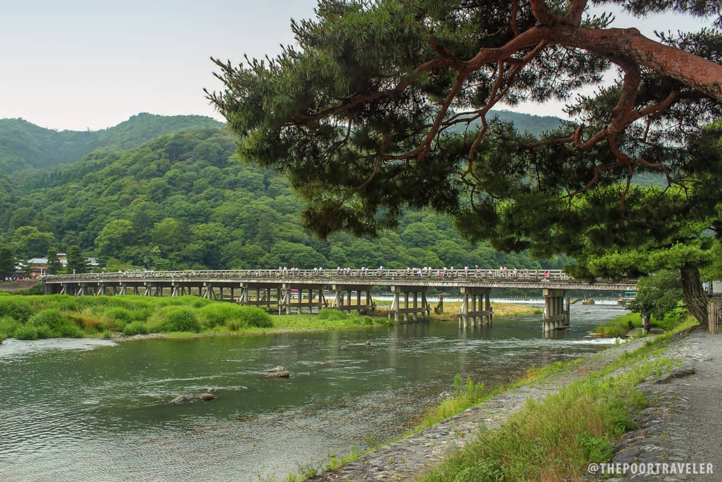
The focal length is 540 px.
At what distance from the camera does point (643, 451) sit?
4.64 metres

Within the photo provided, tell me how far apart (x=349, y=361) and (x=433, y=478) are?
15072 millimetres

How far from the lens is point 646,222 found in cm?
807

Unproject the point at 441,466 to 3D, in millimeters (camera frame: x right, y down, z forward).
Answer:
(846, 2366, 5660)

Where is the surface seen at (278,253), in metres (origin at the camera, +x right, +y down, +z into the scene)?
(-11.60, 1.73, 75.38)

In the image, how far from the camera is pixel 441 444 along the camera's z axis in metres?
7.56

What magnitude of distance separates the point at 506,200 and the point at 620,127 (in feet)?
7.89

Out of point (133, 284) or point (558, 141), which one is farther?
point (133, 284)

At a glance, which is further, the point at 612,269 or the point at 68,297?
the point at 68,297

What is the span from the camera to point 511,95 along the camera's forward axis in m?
7.48

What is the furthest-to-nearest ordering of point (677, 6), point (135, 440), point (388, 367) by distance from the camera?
point (388, 367)
point (135, 440)
point (677, 6)

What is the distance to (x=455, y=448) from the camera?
6.59m

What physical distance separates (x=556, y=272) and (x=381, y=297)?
150 feet

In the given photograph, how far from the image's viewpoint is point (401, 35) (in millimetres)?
4602

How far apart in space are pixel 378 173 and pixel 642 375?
18.7 feet

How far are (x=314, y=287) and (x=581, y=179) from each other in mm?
41295

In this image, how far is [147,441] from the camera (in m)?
10.2

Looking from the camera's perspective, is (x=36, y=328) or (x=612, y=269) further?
(x=36, y=328)

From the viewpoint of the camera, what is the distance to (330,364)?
63.4ft

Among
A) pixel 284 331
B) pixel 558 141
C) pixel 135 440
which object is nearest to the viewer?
pixel 558 141

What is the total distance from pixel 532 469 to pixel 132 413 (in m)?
10.4

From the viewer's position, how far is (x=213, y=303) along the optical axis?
1340 inches

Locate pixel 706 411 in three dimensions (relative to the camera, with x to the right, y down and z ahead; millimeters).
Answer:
(3818, 1887, 5949)
